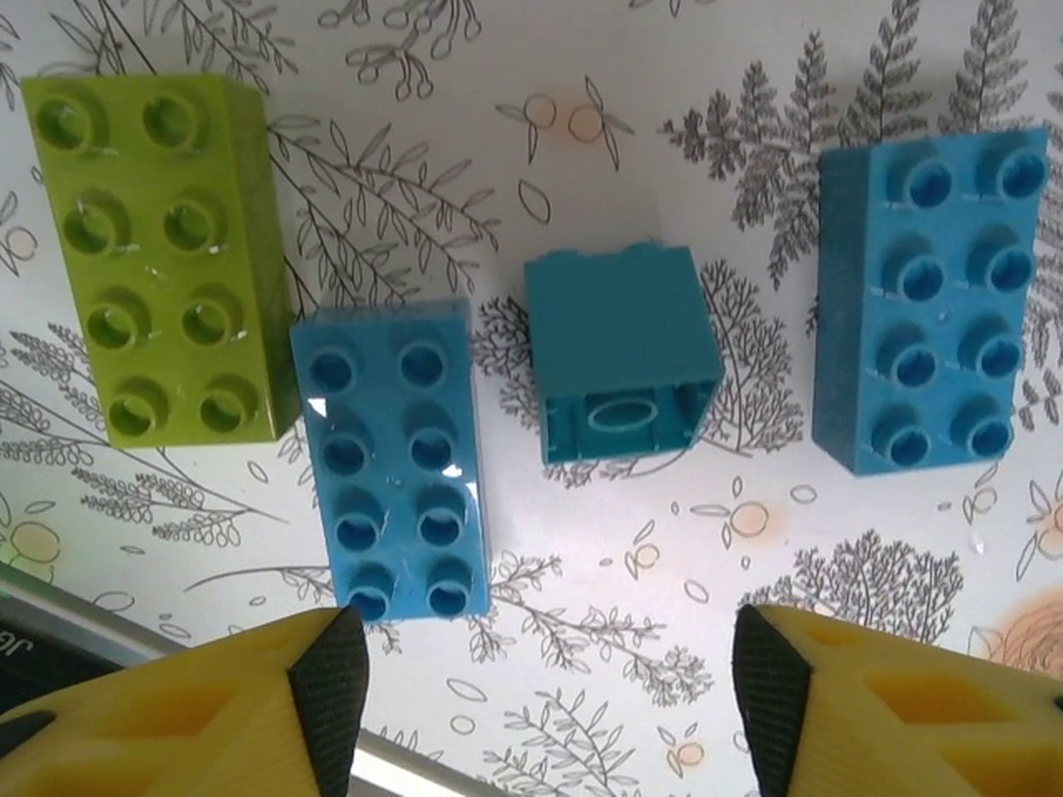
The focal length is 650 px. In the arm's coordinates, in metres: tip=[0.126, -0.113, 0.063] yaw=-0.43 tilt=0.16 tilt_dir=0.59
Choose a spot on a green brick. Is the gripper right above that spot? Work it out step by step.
Green brick: at (150, 258)
Spot straight below the gripper: (526, 475)
Gap right in the image: about -0.064 m
Gap up in the image: about 0.052 m
Image right, in the arm's axes = (cos(yaw), sin(yaw)) = (cos(-0.43), sin(-0.43)) = (0.909, -0.417)
Image up, in the arm's axes = (-sin(yaw), cos(yaw)) = (0.417, 0.909)
Move = gap right * image right + gap up * image up = -0.064 * (0.909, -0.417) + 0.052 * (0.417, 0.909) = (-0.036, 0.074) m
Target = tip + move = (0.126, -0.113) + (-0.036, 0.074) = (0.090, -0.039) m
Distance to move = sqrt((-0.036)^2 + 0.074^2) = 0.082 m
Lined up (within 0.02 m)? 0.082 >= 0.02, so no
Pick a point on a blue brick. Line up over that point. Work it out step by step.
Blue brick: at (391, 482)
Spot straight below the gripper: (526, 475)
Gap right in the image: about -0.026 m
Gap up in the image: about 0.009 m
Image right, in the arm's axes = (cos(yaw), sin(yaw)) = (cos(-0.43), sin(-0.43)) = (0.909, -0.417)
Image up, in the arm's axes = (-sin(yaw), cos(yaw)) = (0.417, 0.909)
Move = gap right * image right + gap up * image up = -0.026 * (0.909, -0.417) + 0.009 * (0.417, 0.909) = (-0.020, 0.019) m
Target = tip + move = (0.126, -0.113) + (-0.020, 0.019) = (0.106, -0.094) m
Distance to move = sqrt((-0.020)^2 + 0.019^2) = 0.028 m
Lined up already (within 0.02 m)? 0.028 >= 0.02, so no
